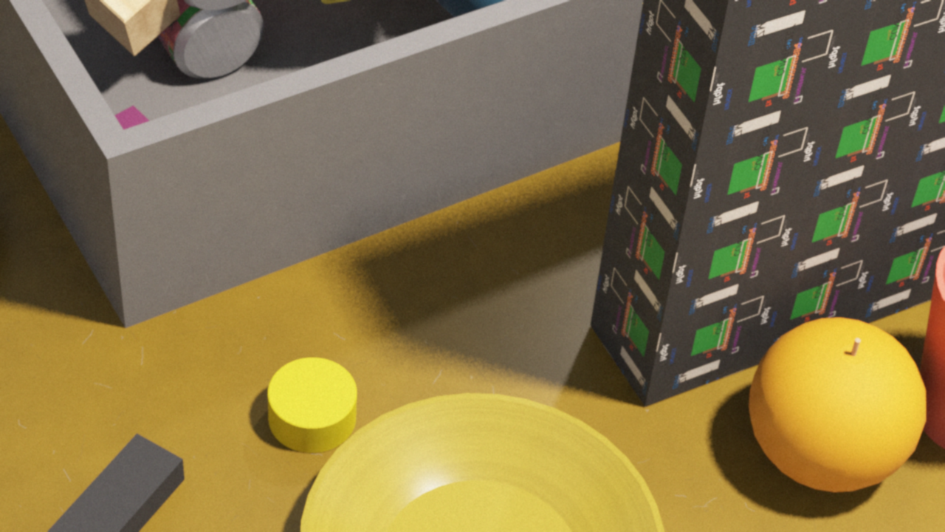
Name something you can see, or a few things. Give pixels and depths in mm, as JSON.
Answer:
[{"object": "cylinder", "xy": [311, 405], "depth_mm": 954}]

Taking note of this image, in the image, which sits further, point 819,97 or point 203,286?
point 203,286

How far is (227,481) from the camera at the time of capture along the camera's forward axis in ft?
3.108

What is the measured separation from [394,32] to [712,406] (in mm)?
302

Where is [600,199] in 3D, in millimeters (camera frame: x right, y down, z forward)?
(68, -36, 1080)

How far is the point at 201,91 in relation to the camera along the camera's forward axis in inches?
43.74

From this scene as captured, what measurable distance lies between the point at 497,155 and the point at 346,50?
13.1cm

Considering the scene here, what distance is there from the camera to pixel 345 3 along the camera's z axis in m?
1.166

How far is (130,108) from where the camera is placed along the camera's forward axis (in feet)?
3.492

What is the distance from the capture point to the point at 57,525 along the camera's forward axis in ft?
2.974

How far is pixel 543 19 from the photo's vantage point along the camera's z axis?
1.003m

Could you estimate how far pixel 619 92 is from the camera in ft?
3.535

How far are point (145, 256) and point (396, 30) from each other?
249 mm

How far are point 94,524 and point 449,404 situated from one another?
0.173 metres

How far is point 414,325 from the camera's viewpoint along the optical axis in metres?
1.016

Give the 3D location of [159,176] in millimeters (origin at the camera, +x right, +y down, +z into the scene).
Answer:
(-144, -41, 939)

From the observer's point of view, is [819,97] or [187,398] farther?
[187,398]

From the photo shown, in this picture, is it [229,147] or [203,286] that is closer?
[229,147]
